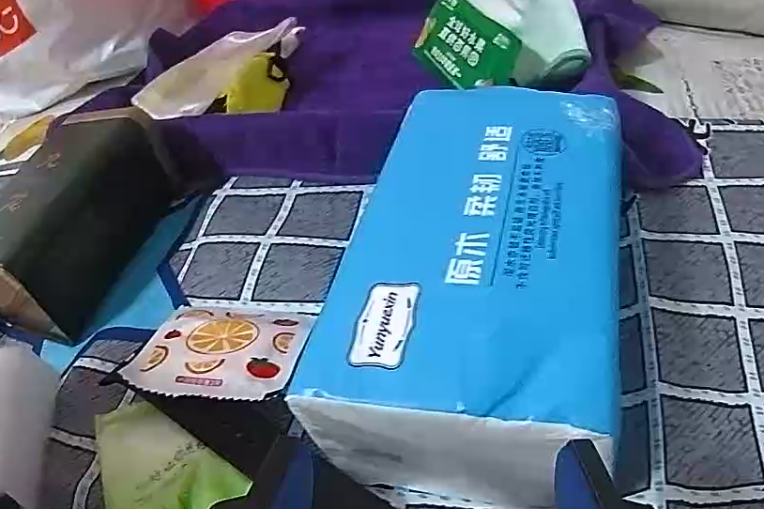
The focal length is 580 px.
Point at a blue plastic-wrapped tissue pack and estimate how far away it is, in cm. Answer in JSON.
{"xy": [466, 336], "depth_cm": 15.0}
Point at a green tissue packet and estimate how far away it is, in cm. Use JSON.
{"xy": [163, 480], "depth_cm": 17.2}
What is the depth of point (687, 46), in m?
0.354
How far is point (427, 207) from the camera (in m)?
0.186
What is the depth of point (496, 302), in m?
0.156
